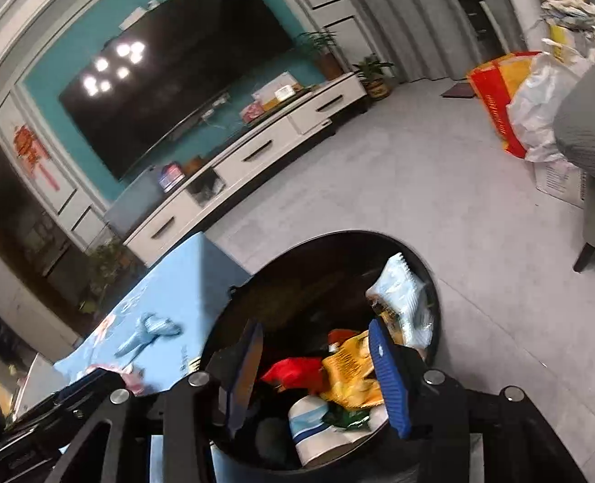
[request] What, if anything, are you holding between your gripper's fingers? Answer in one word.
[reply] Nothing
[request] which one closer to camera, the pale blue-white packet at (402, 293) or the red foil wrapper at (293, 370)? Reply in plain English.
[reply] Pretty sure it's the pale blue-white packet.
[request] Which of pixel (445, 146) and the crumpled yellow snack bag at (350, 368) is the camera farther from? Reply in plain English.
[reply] I think pixel (445, 146).
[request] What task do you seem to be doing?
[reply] Putting rubbish in a bin
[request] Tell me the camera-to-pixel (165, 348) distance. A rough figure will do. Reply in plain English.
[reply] Its depth is about 0.32 metres.
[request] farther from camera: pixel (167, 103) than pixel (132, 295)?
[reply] Yep
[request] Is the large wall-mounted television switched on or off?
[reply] Switched off
